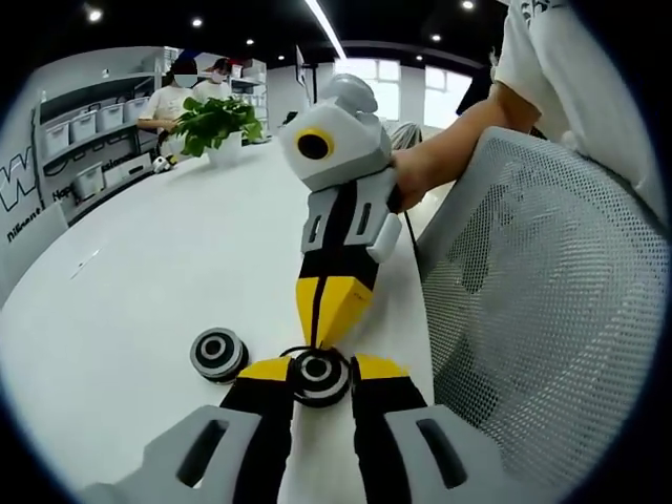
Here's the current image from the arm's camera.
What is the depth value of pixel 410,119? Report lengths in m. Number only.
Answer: 4.062
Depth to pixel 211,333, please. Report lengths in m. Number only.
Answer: 0.143
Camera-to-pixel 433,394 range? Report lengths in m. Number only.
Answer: 0.127
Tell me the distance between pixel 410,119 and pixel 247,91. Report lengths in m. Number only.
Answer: 3.469
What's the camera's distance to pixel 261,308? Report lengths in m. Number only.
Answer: 0.194
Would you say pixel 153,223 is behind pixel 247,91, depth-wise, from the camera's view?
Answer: No
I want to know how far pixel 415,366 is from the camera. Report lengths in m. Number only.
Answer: 0.146
